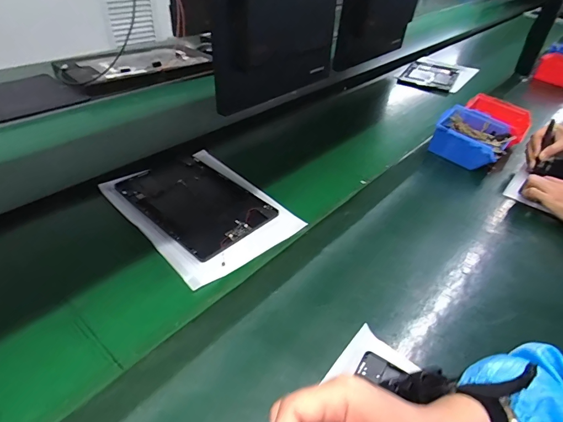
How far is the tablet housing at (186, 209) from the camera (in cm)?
59.6
